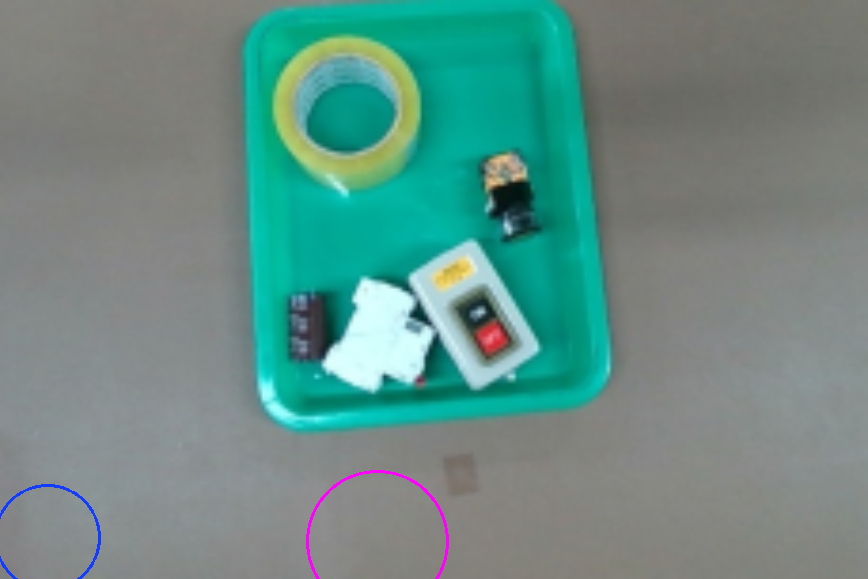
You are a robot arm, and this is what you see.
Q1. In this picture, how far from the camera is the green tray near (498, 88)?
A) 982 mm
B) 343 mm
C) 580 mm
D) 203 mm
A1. C

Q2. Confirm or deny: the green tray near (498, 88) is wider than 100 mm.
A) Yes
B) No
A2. A

